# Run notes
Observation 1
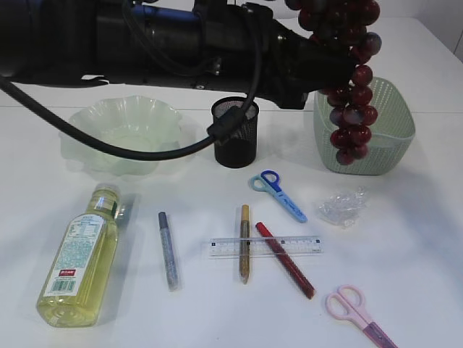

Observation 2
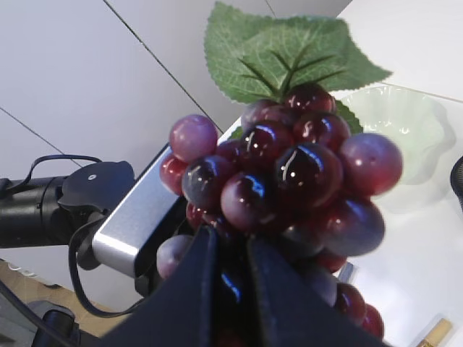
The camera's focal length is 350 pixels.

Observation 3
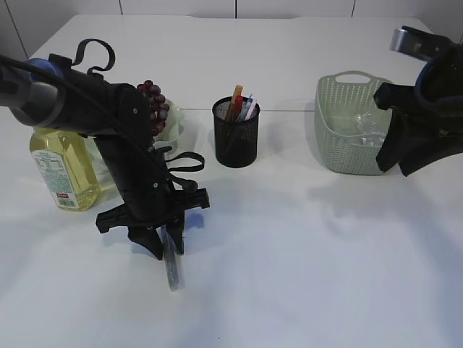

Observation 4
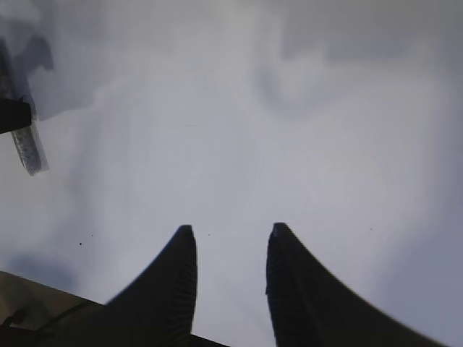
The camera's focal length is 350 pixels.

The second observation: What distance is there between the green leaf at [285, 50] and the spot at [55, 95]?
110.4 cm.
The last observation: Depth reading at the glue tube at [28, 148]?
35.0 cm.
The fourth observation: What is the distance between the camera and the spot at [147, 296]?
7.6 cm.
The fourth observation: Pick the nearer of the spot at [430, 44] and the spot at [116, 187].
The spot at [430, 44].
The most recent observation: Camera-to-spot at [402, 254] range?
26.4 cm.
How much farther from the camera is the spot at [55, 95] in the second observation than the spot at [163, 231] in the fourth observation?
73.6 cm.
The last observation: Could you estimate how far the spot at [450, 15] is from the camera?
21.5 cm.
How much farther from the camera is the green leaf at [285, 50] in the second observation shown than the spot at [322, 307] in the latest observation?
5.1 cm.
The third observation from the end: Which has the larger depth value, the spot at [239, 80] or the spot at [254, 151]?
The spot at [239, 80].
